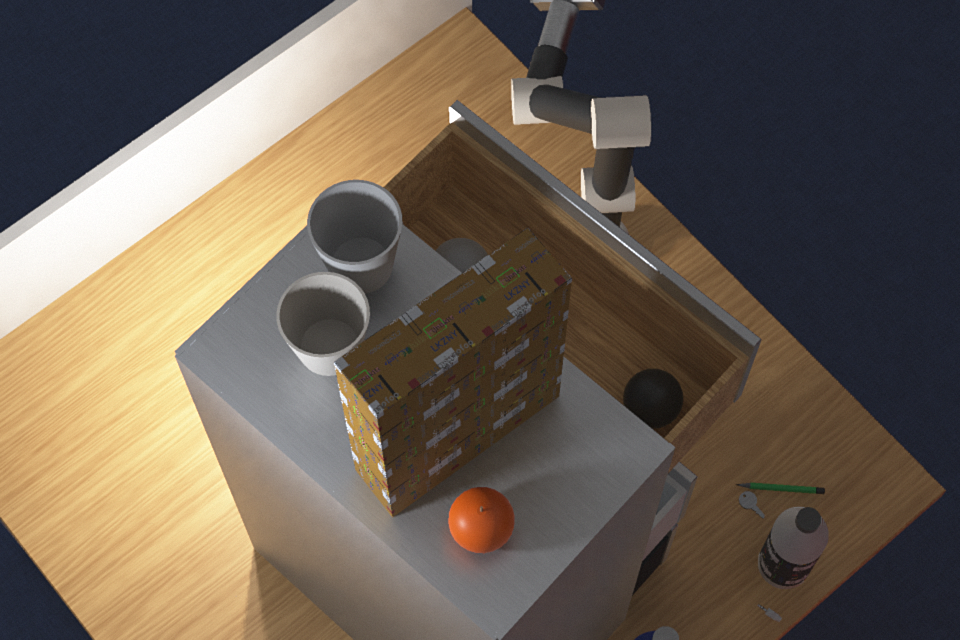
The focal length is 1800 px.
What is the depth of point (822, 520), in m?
2.262
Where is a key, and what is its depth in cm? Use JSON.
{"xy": [750, 502], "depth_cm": 242.2}
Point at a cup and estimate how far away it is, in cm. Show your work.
Position in the image: (356, 231)
Edges: (342, 274), (364, 180)
Size in pixels = sqrt((364 - 342)^2 + (274 - 180)^2) = 97 px
True size: about 9.7 cm
Depth = focal length * true size / size in pixels = 1800 * 9.7 / 97 = 180.0 cm
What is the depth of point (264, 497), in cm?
202.4
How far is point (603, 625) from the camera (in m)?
2.221
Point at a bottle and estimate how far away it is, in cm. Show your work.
Position in the image: (793, 547)
Edges: (769, 535), (817, 559)
Size in pixels = sqrt((817 - 769)^2 + (559 - 535)^2) = 54 px
True size: about 6.6 cm
Depth = focal length * true size / size in pixels = 1800 * 6.6 / 54 = 220.0 cm
